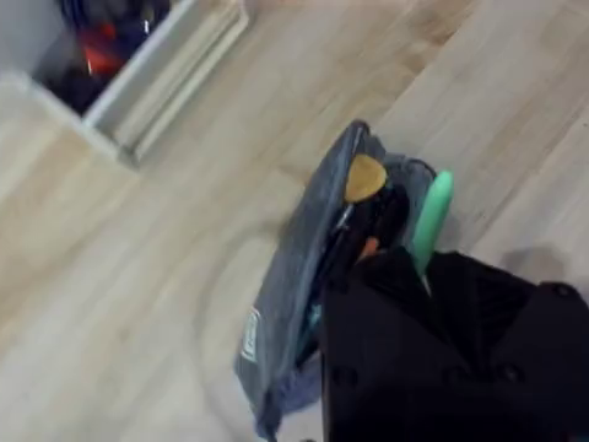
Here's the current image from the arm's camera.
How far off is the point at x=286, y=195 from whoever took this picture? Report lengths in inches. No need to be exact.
16 in
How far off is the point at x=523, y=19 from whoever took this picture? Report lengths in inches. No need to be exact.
16 in
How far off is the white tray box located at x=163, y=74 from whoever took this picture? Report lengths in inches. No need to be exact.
16 in
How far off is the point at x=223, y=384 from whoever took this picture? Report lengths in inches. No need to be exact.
15 in
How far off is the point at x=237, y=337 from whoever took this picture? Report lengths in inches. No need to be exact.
15 in
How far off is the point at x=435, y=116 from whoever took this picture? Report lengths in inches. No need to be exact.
16 in
